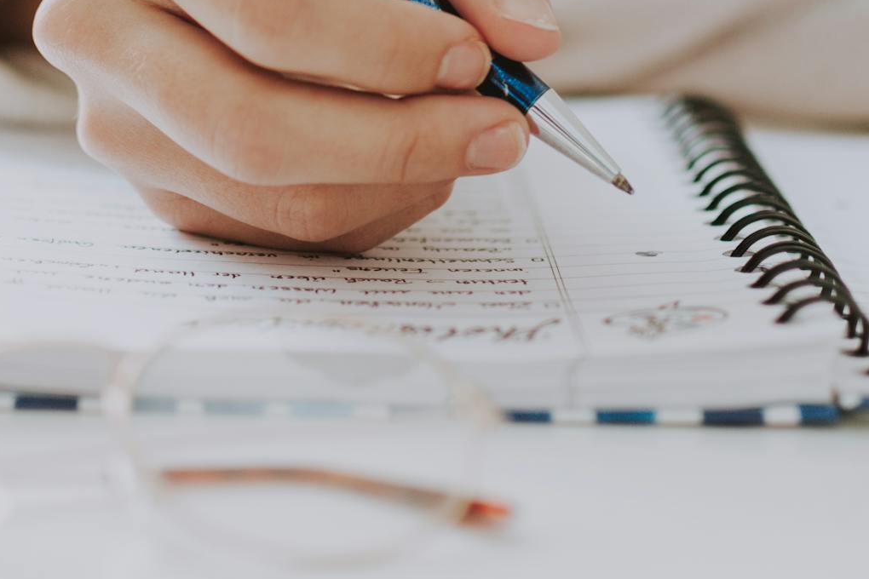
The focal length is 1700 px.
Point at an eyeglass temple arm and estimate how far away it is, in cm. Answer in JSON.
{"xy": [336, 480], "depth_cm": 24.0}
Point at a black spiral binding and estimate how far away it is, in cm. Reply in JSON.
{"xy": [762, 223], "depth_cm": 31.0}
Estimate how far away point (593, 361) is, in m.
0.255
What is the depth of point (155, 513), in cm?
23.5
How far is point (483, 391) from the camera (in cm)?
25.4
